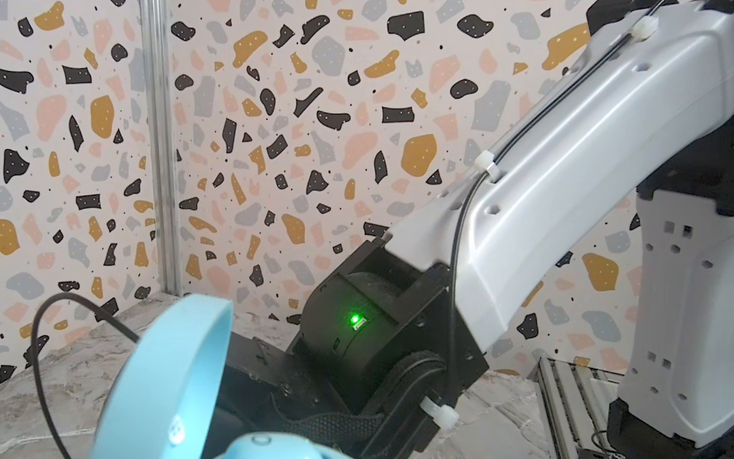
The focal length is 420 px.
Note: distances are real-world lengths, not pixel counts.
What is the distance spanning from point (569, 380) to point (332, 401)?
0.631 meters

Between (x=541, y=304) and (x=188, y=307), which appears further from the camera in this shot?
(x=541, y=304)

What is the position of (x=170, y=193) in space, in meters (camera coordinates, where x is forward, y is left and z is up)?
(0.814, 0.402, 0.069)

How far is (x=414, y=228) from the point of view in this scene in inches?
9.37

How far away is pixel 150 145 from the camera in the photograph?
77.6 cm

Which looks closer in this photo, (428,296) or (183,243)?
(428,296)

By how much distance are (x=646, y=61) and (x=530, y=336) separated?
0.599 m

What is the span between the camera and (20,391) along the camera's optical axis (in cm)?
47.9

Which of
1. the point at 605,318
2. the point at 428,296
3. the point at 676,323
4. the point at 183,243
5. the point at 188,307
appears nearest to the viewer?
the point at 188,307

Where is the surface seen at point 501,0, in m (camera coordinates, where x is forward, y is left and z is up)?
(0.671, -0.176, 0.294)

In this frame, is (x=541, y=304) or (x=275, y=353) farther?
(x=541, y=304)

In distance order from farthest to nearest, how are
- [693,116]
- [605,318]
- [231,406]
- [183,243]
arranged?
[183,243], [605,318], [693,116], [231,406]

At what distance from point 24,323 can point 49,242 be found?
0.121 m

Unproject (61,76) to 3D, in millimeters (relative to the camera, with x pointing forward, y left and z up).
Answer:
(573, 450, 212)

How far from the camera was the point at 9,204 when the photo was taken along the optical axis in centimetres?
50.8

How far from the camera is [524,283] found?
22.5 cm

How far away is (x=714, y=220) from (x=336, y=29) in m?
0.564

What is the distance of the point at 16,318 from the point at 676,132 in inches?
29.07

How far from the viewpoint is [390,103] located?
72.3cm

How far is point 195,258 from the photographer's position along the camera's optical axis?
0.857m

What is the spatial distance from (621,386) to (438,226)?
29.6 centimetres

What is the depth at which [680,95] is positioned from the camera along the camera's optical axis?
0.245 m

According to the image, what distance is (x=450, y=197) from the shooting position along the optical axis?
0.245m
